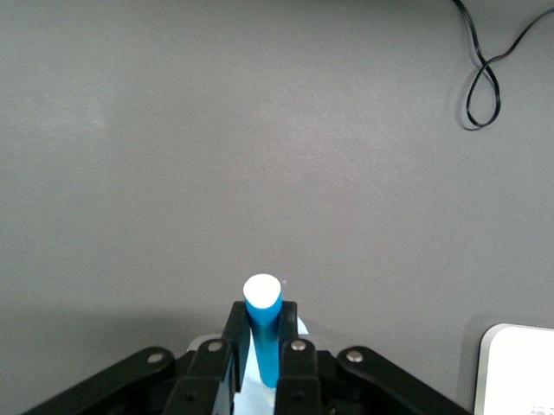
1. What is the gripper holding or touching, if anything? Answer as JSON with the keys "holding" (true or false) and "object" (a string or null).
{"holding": true, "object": "blue cylinder with a white end, like a marker"}
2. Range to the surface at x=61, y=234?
33.0 centimetres
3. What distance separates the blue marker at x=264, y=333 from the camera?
14.6 centimetres
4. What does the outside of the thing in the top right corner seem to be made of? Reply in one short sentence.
It seems to be covered in black plastic or rubber.
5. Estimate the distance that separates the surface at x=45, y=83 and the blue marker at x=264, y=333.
34.7 centimetres
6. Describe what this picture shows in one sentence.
A black gripper holds a blue cylinder with a white end, like a marker, over a plain grey surface, with a looped black cable at the top right and part of a white rounded object at the lower right.
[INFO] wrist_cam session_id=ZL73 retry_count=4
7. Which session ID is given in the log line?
ZL73
